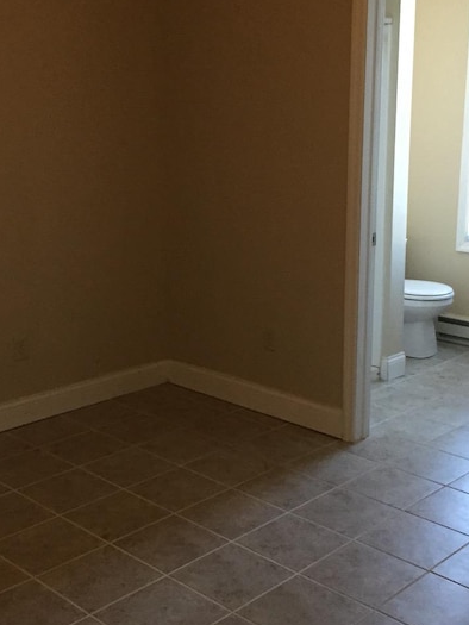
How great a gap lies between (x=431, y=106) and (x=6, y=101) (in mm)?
2913

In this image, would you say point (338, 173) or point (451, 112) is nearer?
point (338, 173)

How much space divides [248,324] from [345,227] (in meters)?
0.82

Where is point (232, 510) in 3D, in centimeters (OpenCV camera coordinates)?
(-1, 77, 331)

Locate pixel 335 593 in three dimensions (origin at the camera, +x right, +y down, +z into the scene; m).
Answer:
(0.33, 0.91, 2.75)

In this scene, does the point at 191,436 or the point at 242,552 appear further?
the point at 191,436

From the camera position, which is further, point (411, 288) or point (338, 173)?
point (411, 288)

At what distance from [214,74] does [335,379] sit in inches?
63.4

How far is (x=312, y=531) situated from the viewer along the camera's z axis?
314cm

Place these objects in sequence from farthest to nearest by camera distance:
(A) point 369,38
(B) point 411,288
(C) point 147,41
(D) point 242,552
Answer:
1. (B) point 411,288
2. (C) point 147,41
3. (A) point 369,38
4. (D) point 242,552

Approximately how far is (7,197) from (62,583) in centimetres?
188

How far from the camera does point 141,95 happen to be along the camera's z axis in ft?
14.4

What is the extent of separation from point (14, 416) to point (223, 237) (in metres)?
1.36

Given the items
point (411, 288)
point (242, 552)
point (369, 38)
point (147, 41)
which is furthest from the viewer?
point (411, 288)

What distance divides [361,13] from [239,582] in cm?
231

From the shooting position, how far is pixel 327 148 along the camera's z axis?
12.4 ft

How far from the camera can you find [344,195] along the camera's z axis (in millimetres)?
3762

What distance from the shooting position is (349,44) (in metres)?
3.61

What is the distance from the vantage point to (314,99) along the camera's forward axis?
3790 mm

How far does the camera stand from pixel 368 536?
311 cm

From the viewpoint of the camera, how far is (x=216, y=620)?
8.56 feet

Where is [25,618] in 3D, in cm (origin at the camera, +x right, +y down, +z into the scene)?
(-64, 94, 263)

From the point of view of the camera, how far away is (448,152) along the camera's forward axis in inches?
218
